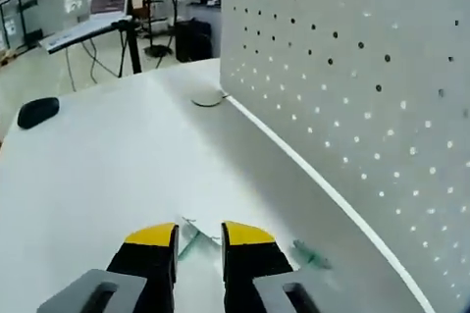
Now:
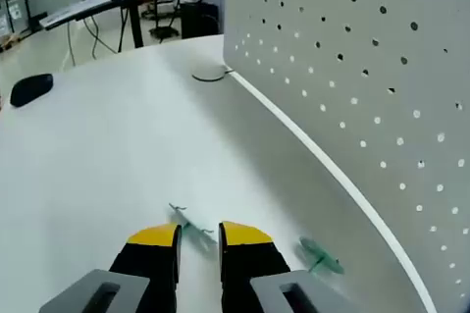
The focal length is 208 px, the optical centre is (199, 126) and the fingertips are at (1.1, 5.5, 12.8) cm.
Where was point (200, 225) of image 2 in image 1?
[209, 233]
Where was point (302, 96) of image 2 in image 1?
[292, 120]
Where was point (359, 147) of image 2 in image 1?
[342, 162]
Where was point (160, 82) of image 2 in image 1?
[161, 107]
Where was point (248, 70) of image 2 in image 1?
[243, 95]
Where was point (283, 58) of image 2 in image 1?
[274, 85]
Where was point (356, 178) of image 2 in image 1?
[343, 191]
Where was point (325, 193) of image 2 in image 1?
[315, 205]
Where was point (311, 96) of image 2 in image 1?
[300, 119]
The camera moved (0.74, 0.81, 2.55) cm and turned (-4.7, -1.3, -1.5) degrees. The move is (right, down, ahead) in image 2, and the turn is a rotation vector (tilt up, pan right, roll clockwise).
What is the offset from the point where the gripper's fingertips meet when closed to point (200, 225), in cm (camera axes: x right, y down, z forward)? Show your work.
In image 1: (209, 233)
Lens distortion: too large to triangulate
Estimated depth ≈ 14.1 cm
Right of the camera ≈ 0.1 cm
Down from the camera ≈ 7.3 cm
From the fingertips = (right, down, depth) - fingertips = (0.1, 7.3, 14.1) - (1.1, 5.5, 12.8) = (-1.0, 1.8, 1.3) cm
Between the fingers? maybe
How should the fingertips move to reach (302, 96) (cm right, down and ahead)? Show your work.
In image 1: (292, 120)
Lens distortion: too large to triangulate
Estimated depth ≈ 18.9 cm
Right of the camera ≈ 10.3 cm
Down from the camera ≈ -3.0 cm
From the fingertips = (right, down, depth) - fingertips = (10.3, -3.0, 18.9) - (1.1, 5.5, 12.8) = (9.2, -8.5, 6.1) cm
Between the fingers? no
